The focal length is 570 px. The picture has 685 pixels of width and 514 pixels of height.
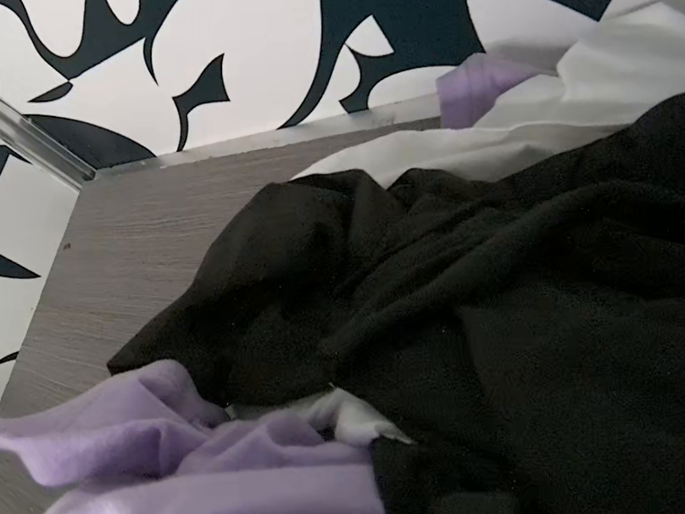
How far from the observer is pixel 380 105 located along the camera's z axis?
1.660ft

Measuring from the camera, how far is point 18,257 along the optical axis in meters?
0.672

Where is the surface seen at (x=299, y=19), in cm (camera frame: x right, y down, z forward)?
(-3.5, -16.7, 44.0)

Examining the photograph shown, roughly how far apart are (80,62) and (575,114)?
0.426 metres

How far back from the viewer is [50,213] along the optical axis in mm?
711

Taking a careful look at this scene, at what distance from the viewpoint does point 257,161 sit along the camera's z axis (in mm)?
542

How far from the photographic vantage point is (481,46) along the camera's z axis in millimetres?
433

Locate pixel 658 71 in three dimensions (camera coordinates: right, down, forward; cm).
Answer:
(15.1, -9.0, 36.4)

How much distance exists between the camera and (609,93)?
1.216ft

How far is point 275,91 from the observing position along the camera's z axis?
20.31 inches

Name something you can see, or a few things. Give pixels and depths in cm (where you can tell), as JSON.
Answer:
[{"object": "black garment", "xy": [606, 357]}, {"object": "white garment", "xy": [648, 64], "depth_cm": 36.5}]

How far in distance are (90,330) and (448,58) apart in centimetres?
40.3

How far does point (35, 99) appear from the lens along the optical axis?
0.609 metres

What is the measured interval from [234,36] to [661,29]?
271 mm
